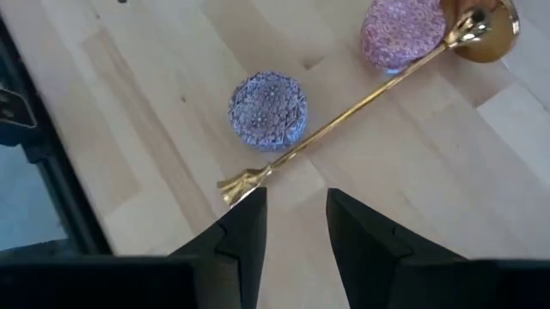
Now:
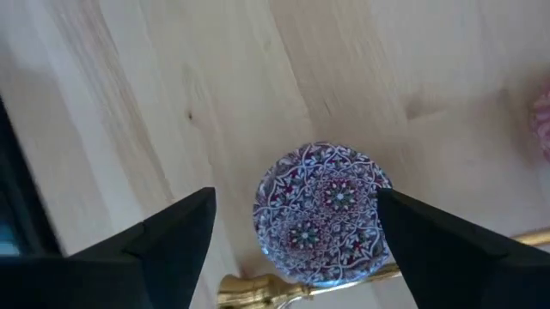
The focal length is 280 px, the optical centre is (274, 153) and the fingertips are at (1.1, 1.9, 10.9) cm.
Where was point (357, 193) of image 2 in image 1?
[280, 89]
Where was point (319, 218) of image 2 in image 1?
[264, 108]
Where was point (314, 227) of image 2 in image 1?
[263, 114]
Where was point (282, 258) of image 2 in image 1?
[249, 134]
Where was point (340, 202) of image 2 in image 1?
[273, 96]
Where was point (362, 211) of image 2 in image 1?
[285, 97]
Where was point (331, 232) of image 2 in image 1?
[272, 113]
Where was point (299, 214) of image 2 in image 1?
[253, 108]
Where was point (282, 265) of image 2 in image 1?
[250, 138]
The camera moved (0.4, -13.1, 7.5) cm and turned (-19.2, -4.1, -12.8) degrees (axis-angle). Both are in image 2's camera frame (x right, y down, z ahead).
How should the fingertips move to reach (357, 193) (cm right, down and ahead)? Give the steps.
In image 1: (280, 89)
Lens distortion: small
Without the rotation = (280, 89) rotated by (19.2, 4.1, 12.8) degrees = (330, -16)
Disparity in y = -16 - 193 = -209 px
Pixels from centre = -16 - 153 = -169 px
Depth = (focal length * move down - pixels from centre * move ahead) / disparity = (280 * (-13.1) - (-169) * 7.5) / (-209) = (-3668 - (-1267.5)) / (-209) = -2400.5 / (-209) = 11.5 cm
Right of the camera = (x - centre x) * depth / focal length = (357 - 274) * 11.5 / 280 = 3.4 cm
Down from the camera = (y - centre y) * depth / focal length = (193 - 153) * 11.5 / 280 = 1.6 cm
From the fingertips = (right, down, depth) - fingertips = (3.4, 1.6, 11.5) - (1.1, 1.9, 10.9) = (2.3, -0.3, 0.6) cm
Between the fingers? maybe
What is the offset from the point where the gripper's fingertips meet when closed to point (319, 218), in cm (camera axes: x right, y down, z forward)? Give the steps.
In image 1: (264, 108)
Lens distortion: small
Without the rotation = (264, 108) rotated by (19.2, 4.1, 12.8) degrees = (307, 4)
Disparity in y = 4 - 218 = -214 px
Pixels from centre = 4 - 153 = -149 px
Depth = (focal length * move down - pixels from centre * move ahead) / disparity = (280 * (-13.1) - (-149) * 7.5) / (-214) = (-3668 - (-1117.5)) / (-214) = -2550.5 / (-214) = 11.9 cm
Right of the camera = (x - centre x) * depth / focal length = (319 - 274) * 11.9 / 280 = 1.9 cm
Down from the camera = (y - centre y) * depth / focal length = (218 - 153) * 11.9 / 280 = 2.8 cm
From the fingertips = (right, down, depth) - fingertips = (1.9, 2.8, 11.9) - (1.1, 1.9, 10.9) = (0.8, 0.9, 1.0) cm
Between the fingers? maybe
